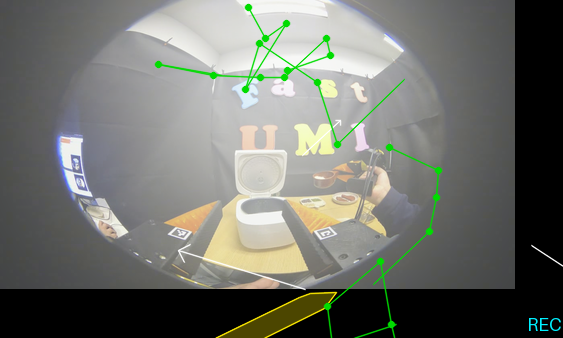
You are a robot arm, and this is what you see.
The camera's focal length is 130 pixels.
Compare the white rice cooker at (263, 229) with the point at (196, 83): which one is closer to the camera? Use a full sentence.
Looking at the white rice cooker at (263, 229) and the point at (196, 83), the camera sits closer to the white rice cooker at (263, 229).

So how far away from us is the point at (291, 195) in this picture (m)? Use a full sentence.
In camera coordinates, the point at (291, 195) has a depth of 1.003 m.

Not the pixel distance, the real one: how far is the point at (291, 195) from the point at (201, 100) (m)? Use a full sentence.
From the point at (291, 195) to the point at (201, 100) it is 1.235 m.

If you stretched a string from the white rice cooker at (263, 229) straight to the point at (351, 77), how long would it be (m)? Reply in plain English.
Straight-line distance, the white rice cooker at (263, 229) to the point at (351, 77): 1.722 m.

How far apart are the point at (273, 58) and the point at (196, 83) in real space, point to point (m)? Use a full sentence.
The point at (273, 58) and the point at (196, 83) sit about 1.284 m from each other.

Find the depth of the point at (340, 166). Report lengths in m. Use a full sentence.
As far as I can tell, the point at (340, 166) is 0.355 m from the camera.

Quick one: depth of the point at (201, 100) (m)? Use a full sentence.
In this image, the depth of the point at (201, 100) is roughly 0.983 m.

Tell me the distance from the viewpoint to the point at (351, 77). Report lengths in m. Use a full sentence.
The estimated depth of the point at (351, 77) from the camera is 0.962 m.

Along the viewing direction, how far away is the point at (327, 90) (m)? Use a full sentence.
Seen from the camera, the point at (327, 90) lies at a depth of 1.027 m.

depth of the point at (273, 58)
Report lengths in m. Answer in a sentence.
The distance from the camera to the point at (273, 58) comes out to 1.471 m.

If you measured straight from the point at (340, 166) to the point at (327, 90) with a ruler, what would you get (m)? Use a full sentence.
Going straight from the point at (340, 166) to the point at (327, 90) covers 1.069 m.

